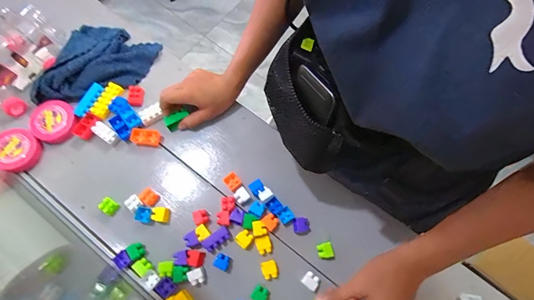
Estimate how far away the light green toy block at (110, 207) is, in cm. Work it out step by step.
Edge pixels: (101, 200), (116, 212)
Physical size ≈ 2.8 cm
Apparent size = sqrt((116 - 101)^2 + (212 - 200)^2) = 19 px
Focal length ≈ 300 px
Distance = focal length * physical size / apparent size = 300 * 2.8 / 19 = 44.2 cm
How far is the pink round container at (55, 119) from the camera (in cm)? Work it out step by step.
Edge pixels: (29, 121), (75, 121)
Physical size ≈ 7.4 cm
Apparent size = 75 - 29 = 46 px
Distance = focal length * physical size / apparent size = 300 * 7.4 / 46 = 48.3 cm
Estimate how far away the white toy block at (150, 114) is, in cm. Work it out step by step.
Edge pixels: (140, 119), (161, 109)
Physical size ≈ 3.7 cm
Apparent size = sqrt((161 - 140)^2 + (119 - 109)^2) = 23 px
Distance = focal length * physical size / apparent size = 300 * 3.7 / 23 = 48.3 cm
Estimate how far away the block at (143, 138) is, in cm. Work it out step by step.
Edge pixels: (130, 135), (162, 139)
Physical size ≈ 5.0 cm
Apparent size = sqrt((162 - 130)^2 + (139 - 135)^2) = 32 px
Distance = focal length * physical size / apparent size = 300 * 5.0 / 32 = 46.9 cm
